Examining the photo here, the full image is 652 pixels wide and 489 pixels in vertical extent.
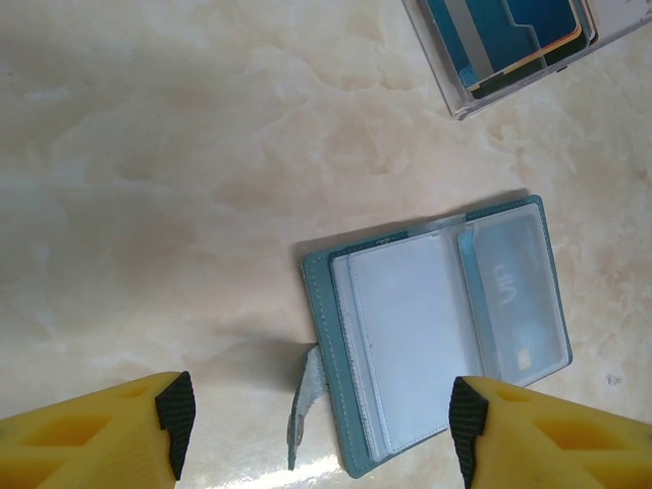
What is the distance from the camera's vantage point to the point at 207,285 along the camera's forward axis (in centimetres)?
16.0

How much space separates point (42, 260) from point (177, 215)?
48 millimetres

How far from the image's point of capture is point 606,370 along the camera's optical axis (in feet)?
0.876

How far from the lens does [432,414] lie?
0.191 metres

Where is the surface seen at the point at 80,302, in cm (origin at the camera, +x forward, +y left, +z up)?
(14.1, 8.4, -1.9)

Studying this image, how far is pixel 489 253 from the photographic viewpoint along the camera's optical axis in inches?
8.28

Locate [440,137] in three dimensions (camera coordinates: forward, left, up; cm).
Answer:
(21.5, -6.5, 6.0)

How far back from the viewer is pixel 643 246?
29.3cm

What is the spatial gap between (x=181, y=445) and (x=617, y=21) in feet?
0.825

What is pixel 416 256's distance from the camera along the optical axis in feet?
0.630

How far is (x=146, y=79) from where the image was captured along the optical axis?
15.4 centimetres

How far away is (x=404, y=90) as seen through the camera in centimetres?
20.6

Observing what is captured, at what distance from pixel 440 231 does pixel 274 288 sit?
0.290 feet

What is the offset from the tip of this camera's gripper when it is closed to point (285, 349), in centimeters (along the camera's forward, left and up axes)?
(7.9, 1.5, -1.0)

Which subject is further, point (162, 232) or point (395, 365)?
point (395, 365)

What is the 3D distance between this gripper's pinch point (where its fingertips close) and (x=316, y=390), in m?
0.086

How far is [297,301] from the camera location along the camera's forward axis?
0.576ft

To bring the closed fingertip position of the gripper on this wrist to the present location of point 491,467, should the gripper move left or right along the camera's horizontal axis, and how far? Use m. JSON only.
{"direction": "right", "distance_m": 0.031}

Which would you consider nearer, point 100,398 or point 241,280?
point 100,398

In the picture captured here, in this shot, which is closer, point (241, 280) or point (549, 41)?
point (241, 280)

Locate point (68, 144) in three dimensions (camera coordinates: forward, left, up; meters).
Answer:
(0.142, 0.089, 0.037)

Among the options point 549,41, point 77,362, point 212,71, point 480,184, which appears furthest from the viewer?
point 480,184

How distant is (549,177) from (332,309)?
0.574ft

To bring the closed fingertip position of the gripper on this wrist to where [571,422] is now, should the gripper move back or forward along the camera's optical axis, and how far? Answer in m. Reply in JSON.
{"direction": "back", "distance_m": 0.024}

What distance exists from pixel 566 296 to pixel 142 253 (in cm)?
24.9

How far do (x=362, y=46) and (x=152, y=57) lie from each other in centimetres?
9.9

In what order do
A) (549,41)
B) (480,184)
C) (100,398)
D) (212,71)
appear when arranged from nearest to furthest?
(100,398), (212,71), (549,41), (480,184)
